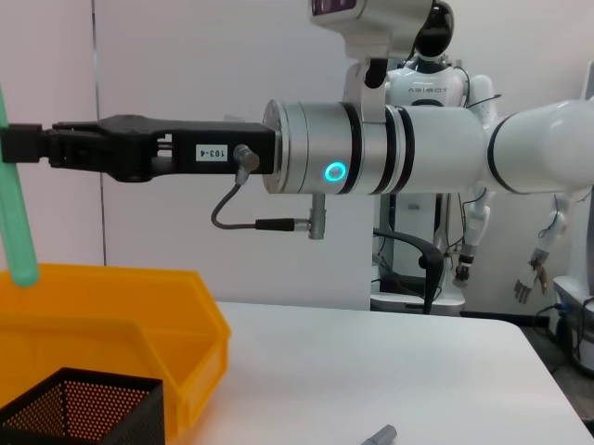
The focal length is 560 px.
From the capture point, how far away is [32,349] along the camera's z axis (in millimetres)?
439

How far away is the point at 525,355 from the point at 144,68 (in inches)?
24.29

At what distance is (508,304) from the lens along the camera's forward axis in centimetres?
287.5

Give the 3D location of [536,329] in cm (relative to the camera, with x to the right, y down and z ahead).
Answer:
(122.9, 52.3, 284.9)

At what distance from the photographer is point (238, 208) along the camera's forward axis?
0.820m

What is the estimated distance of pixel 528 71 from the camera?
8.392 ft

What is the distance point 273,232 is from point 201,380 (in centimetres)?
36.8

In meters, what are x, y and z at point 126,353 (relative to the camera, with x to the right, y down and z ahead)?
(-0.123, 0.097, 0.427)

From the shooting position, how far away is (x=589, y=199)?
2.550 m

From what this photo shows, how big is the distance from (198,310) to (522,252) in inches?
100.78

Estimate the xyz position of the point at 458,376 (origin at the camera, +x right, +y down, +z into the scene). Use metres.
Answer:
(0.177, 0.161, 0.603)

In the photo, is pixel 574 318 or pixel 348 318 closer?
pixel 348 318

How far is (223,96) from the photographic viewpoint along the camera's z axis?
0.791 m

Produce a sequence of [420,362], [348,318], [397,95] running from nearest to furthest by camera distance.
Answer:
[420,362] < [348,318] < [397,95]

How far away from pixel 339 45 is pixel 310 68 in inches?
1.87

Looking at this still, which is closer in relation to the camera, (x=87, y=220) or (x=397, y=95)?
(x=87, y=220)

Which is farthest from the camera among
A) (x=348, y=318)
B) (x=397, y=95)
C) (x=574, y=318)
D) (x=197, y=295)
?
(x=574, y=318)

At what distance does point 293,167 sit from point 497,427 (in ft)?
0.992

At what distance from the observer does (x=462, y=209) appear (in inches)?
93.32

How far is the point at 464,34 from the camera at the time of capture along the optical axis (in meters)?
2.528

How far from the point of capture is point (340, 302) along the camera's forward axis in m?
0.826

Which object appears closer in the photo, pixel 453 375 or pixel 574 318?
pixel 453 375

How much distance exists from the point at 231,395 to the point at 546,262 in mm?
2611
